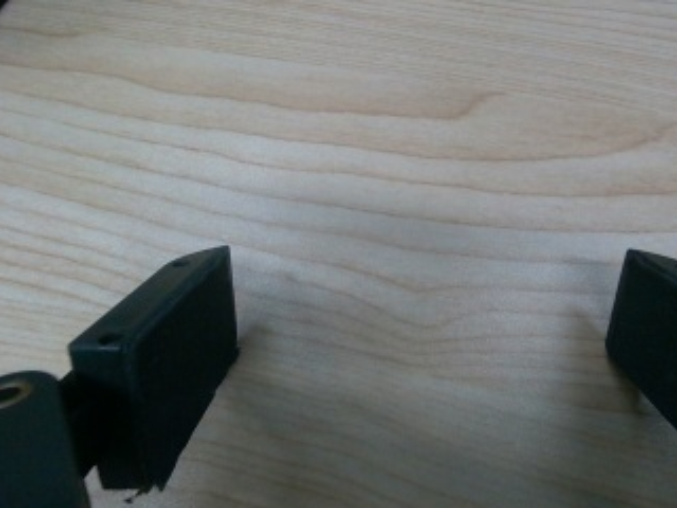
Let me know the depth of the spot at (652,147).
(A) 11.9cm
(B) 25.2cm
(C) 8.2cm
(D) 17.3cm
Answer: A
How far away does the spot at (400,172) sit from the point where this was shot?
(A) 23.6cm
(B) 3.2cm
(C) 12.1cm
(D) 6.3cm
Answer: C
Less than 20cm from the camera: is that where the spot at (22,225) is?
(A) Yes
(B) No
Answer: A
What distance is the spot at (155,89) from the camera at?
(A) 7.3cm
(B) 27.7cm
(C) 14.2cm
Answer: C
